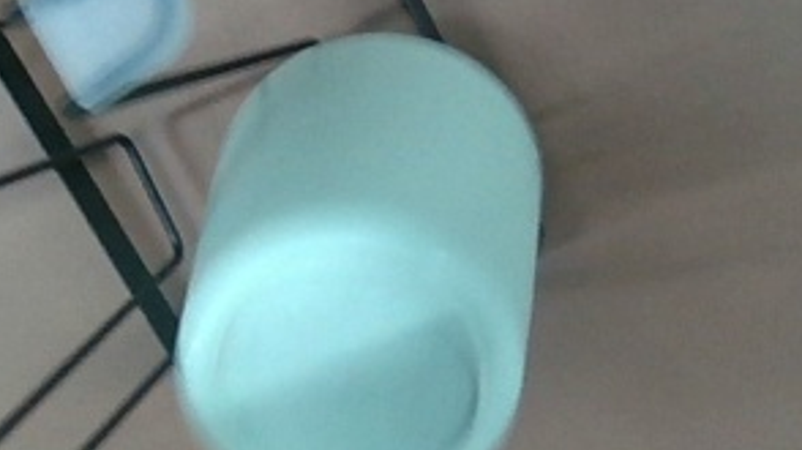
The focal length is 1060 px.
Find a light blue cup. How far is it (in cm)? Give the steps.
Position in the image: (358, 298)
Opposite edges: (197, 256), (530, 298)
Size in pixels = √((530 − 197)² + (298 − 256)²) = 336 px
Real size ≈ 5.8 cm
Depth = focal length × real size / size in pixels = 1060 × 5.8 / 336 = 18.3 cm
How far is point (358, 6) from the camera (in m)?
0.31
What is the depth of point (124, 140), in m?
0.34
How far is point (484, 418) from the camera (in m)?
0.17
